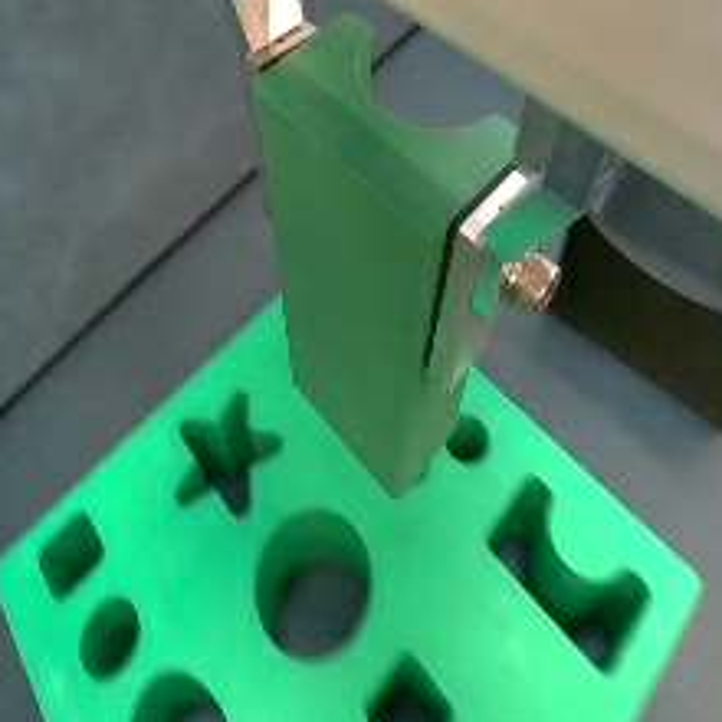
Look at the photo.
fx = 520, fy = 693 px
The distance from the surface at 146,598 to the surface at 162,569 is 0.5 in.
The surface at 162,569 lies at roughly 9.0 in from the camera.
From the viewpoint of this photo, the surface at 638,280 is 11.9 in away.
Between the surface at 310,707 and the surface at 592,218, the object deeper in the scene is the surface at 592,218.
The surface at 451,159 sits 4.6 in from the camera.
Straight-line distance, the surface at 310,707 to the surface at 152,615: 3.0 in.
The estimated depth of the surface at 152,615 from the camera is 8.6 in.
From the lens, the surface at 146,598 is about 8.8 in away.
